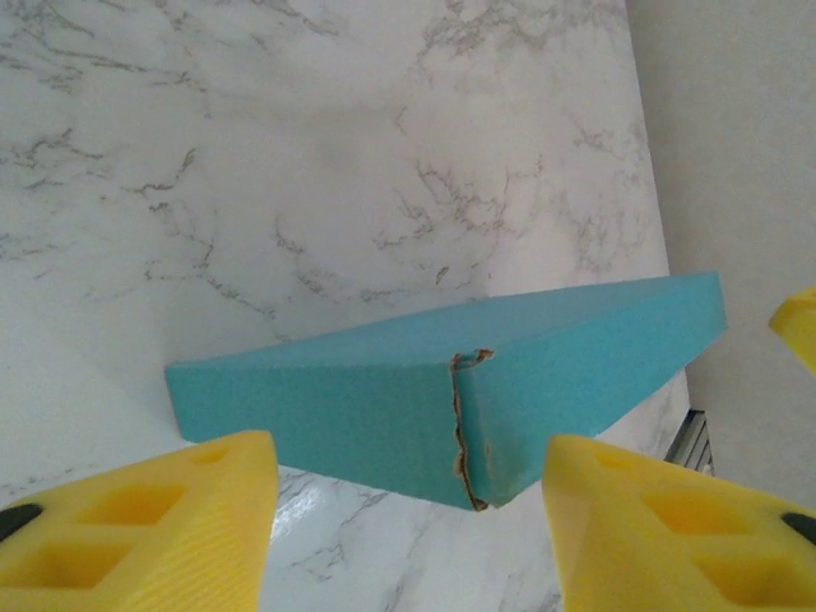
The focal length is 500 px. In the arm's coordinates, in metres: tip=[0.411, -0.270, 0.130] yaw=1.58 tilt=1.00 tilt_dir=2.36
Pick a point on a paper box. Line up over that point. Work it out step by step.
Paper box: pixel (440, 404)
Going straight down, the gripper lands at: (184, 415)
Error right in the image ≈ 0.007 m
Error up in the image ≈ 0.010 m
Image right, in the arm's axes = (cos(yaw), sin(yaw)) = (cos(1.58), sin(1.58)) = (-0.009, 1.000)
Image up, in the arm's axes = (-sin(yaw), cos(yaw)) = (-1.000, -0.009)
Move = error right × image right + error up × image up = 0.007 × (-0.009, 1.000) + 0.010 × (-1.000, -0.009) = (-0.010, 0.007) m
Target = tip + move = (0.411, -0.270) + (-0.010, 0.007) = (0.401, -0.263) m
Length of the move = √((-0.010)² + 0.007²) = 0.012 m
Lined up before moving (within 0.02 m)? 0.012 < 0.02, so yes
